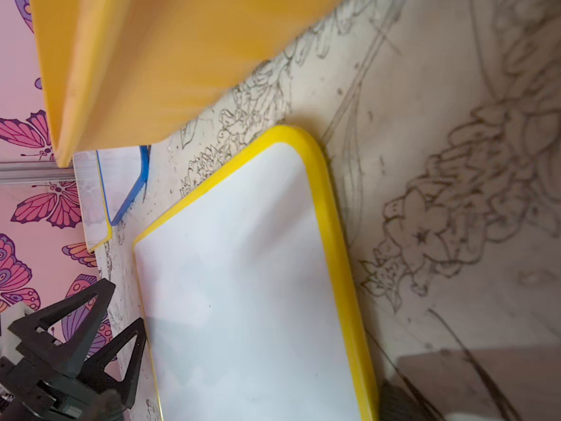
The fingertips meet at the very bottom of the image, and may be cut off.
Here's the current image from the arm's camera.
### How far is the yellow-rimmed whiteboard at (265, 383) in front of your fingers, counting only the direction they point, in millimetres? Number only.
39

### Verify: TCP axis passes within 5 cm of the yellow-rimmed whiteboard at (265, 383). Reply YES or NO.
YES

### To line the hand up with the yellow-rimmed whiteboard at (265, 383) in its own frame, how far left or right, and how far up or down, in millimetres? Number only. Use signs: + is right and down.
(6, 38)

